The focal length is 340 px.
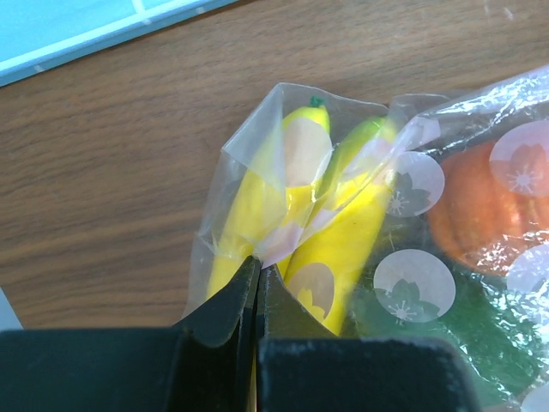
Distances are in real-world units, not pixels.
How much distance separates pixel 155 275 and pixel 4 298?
0.10m

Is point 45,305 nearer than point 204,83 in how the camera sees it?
No

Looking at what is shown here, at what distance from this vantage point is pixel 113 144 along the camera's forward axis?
17.1 centimetres

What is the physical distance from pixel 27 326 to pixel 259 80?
208 millimetres

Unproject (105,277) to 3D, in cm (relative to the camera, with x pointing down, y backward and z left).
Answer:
(4.1, -19.6, 10.3)

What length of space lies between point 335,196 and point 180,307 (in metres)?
0.12

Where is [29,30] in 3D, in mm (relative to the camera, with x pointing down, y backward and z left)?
(-79, -147, 111)

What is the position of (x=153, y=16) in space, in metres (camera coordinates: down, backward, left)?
(-0.080, -0.138, 0.052)

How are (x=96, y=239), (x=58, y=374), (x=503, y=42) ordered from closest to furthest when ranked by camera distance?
1. (x=58, y=374)
2. (x=503, y=42)
3. (x=96, y=239)

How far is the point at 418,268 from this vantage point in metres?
0.14

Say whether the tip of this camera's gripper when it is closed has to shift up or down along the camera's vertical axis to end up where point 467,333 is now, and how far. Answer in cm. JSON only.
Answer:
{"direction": "down", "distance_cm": 2.9}

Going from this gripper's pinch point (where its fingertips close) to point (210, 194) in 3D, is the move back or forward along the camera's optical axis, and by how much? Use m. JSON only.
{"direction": "forward", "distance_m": 0.029}

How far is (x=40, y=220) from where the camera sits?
0.18 meters

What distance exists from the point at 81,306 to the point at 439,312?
20.1cm

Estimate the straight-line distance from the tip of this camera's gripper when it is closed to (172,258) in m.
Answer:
0.07

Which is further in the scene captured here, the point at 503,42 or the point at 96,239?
the point at 96,239

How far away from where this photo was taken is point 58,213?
0.603 feet

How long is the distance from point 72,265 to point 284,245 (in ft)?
0.45

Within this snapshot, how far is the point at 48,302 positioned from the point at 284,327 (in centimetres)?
19.2

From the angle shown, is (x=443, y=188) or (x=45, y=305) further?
(x=45, y=305)

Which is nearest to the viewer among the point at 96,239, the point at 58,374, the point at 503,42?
the point at 58,374

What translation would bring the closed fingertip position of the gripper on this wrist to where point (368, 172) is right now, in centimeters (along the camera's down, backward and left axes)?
(-4.1, -0.1, -4.8)

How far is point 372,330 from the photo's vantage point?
0.469 ft

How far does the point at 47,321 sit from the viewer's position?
207 millimetres

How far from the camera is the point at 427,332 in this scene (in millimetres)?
141

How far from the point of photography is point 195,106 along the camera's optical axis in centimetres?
16.4

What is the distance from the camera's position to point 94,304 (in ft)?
0.66
